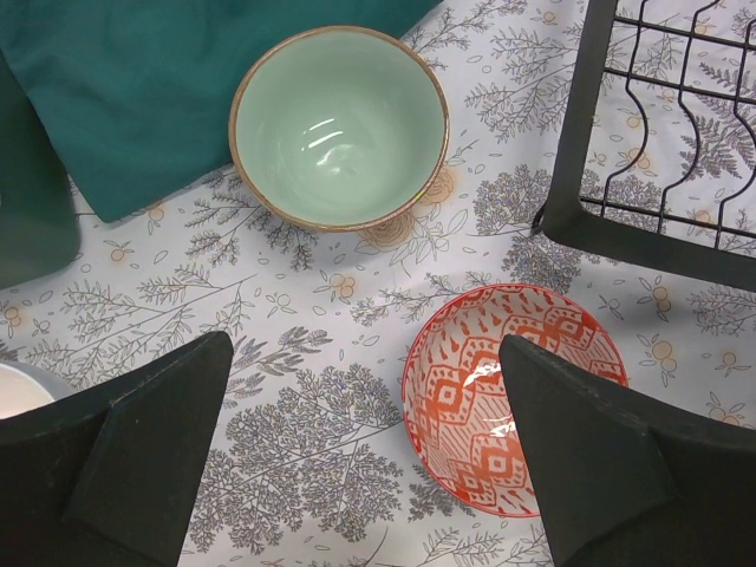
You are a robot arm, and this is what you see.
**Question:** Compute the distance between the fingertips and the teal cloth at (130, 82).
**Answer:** 9.5 inches

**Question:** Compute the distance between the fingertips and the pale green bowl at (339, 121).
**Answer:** 7.3 inches

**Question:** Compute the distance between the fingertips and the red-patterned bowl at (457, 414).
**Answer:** 5.9 inches

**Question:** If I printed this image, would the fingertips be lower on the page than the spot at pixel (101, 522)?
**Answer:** no

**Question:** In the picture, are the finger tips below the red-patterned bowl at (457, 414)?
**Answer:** no

